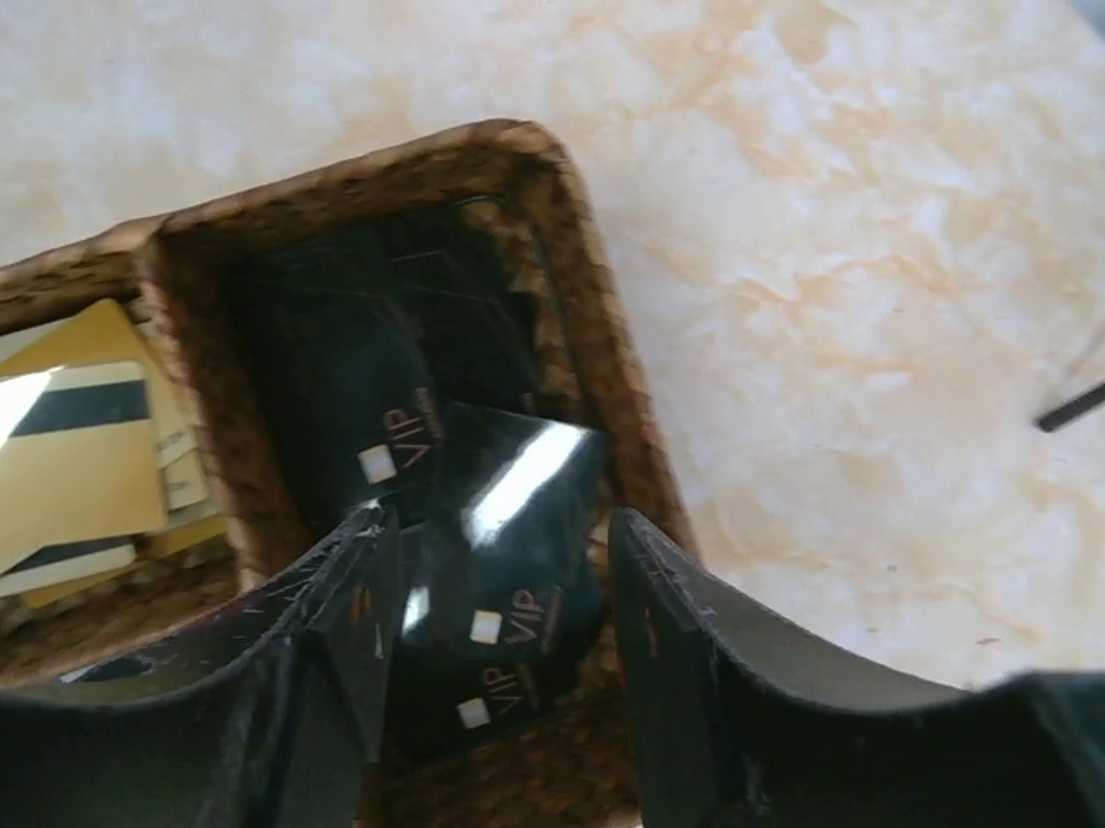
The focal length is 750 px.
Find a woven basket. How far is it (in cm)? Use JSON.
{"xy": [598, 294], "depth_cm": 19.7}
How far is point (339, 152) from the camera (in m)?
0.257
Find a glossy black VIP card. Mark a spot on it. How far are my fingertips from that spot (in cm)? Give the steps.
Where the fingertips would meet: pixel (498, 522), depth: about 14.9 cm
Glossy black VIP card: pixel (518, 492), depth: about 24.2 cm
Forward = object depth - fingertip depth = 24.2 - 14.9 = 9.3 cm
Right of the fingertips: about 0.4 cm
Down from the fingertips: about 0.3 cm
Total distance = sqrt(forward^2 + right^2 + down^2) = sqrt(9.3^2 + 0.4^2 + 0.3^2) = 9.3 cm
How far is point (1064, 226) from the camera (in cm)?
29.7
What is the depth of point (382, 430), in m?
0.249
